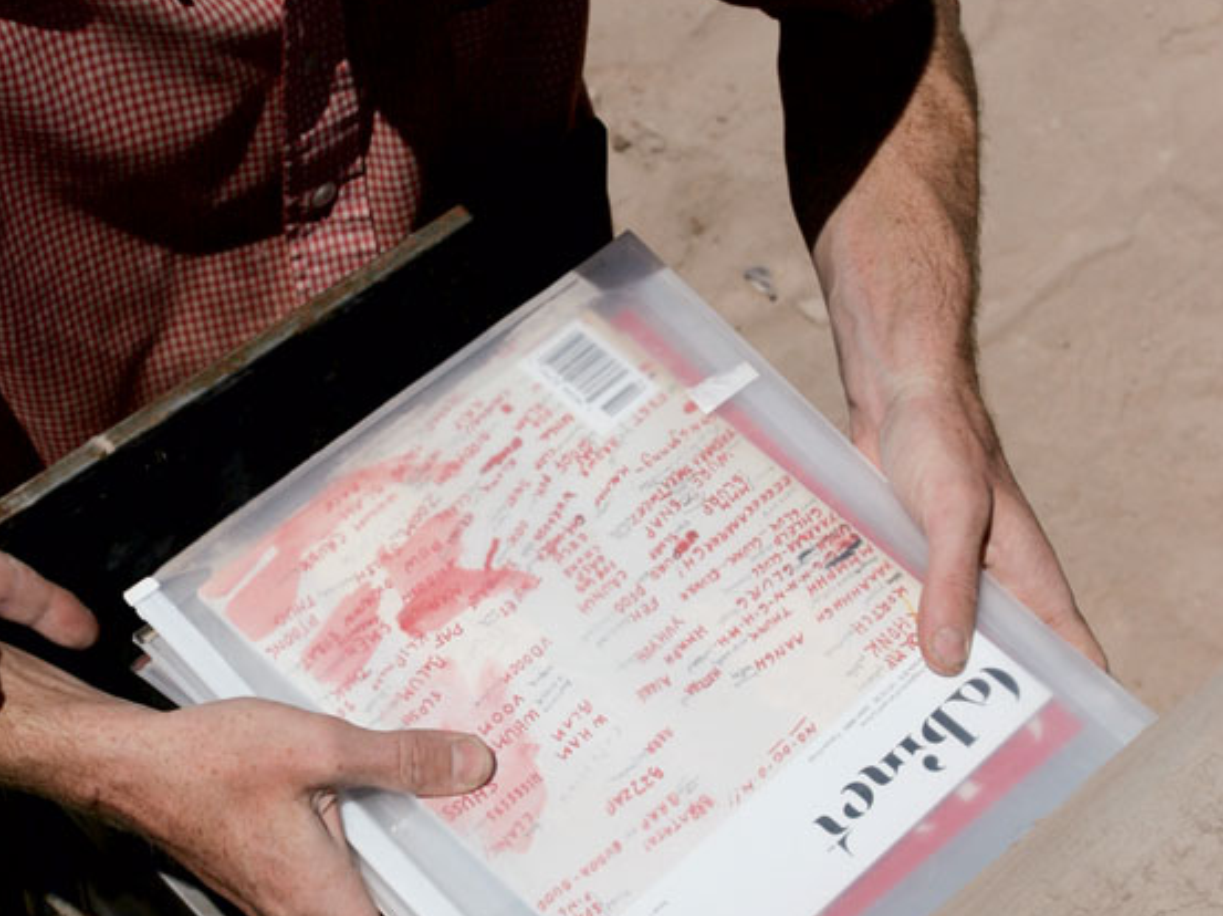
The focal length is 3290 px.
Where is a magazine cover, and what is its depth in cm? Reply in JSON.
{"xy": [640, 682], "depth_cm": 101.0}
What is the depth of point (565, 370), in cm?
108.2
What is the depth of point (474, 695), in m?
1.01
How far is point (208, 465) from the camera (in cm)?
111.1
